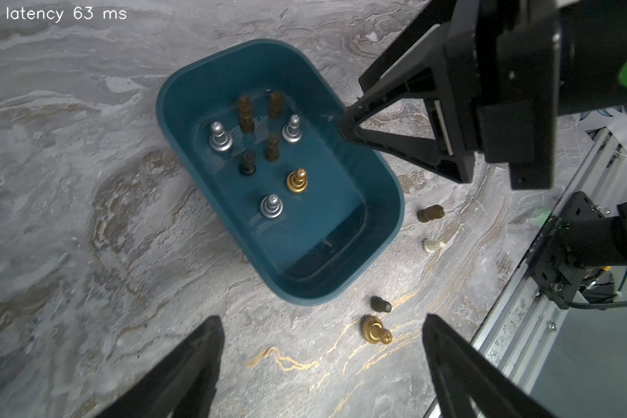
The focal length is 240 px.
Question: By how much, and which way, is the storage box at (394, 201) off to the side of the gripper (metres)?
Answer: right: 0.073

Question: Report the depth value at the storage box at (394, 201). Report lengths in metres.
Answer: 0.250

